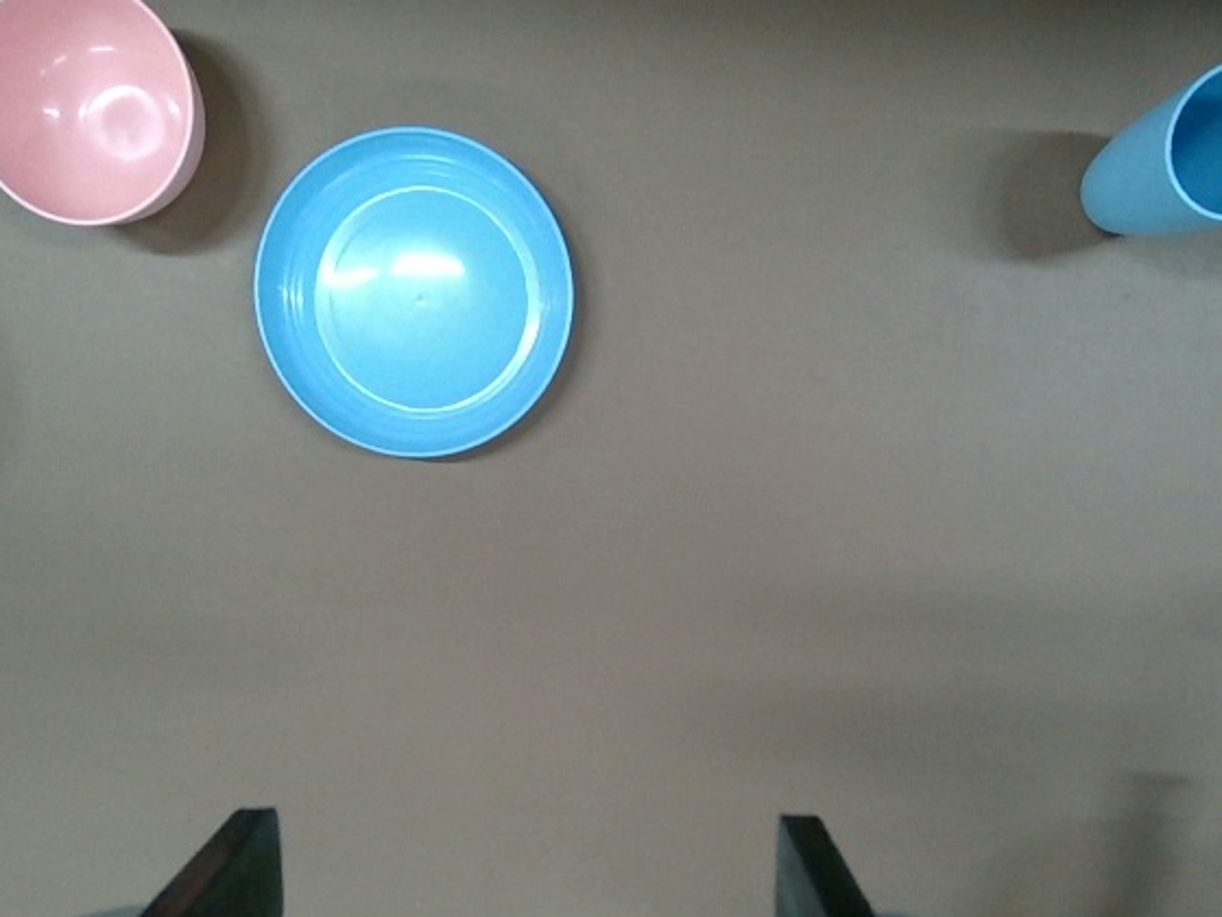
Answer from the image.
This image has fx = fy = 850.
Question: Which way must the pink bowl at pixel <79, 92> move to reach the blue plate at pixel <415, 271>, left or right?
Answer: right

Question: Does the blue plate at pixel <415, 271> come in narrower than 10in? Return a boolean.
Answer: true

Question: To bring the pink bowl at pixel <79, 92> over to the blue plate at pixel <415, 271>, does the robot need to move it down or up in the image?
Answer: down

